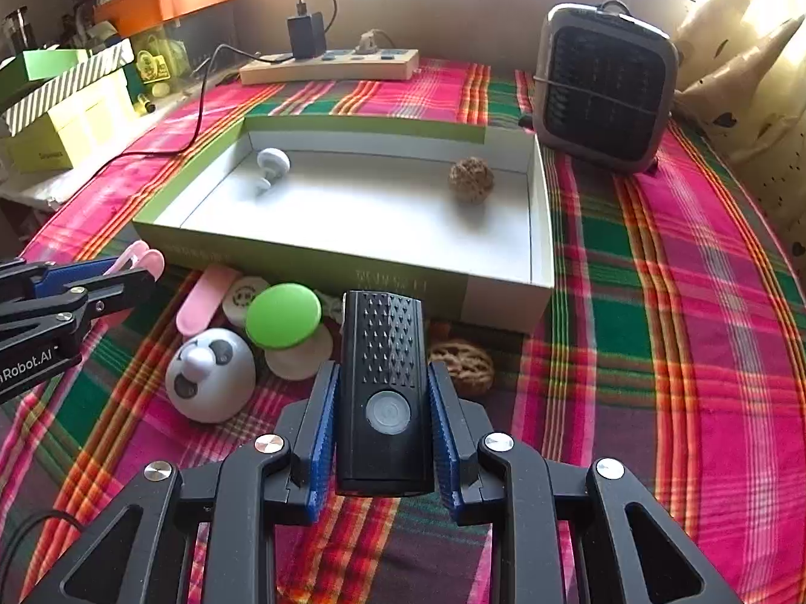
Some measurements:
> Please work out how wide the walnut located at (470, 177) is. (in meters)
I'd put it at 0.028m.
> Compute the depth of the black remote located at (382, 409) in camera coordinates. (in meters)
It's roughly 0.102m from the lens.
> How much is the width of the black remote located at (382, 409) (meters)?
Approximately 0.026m.
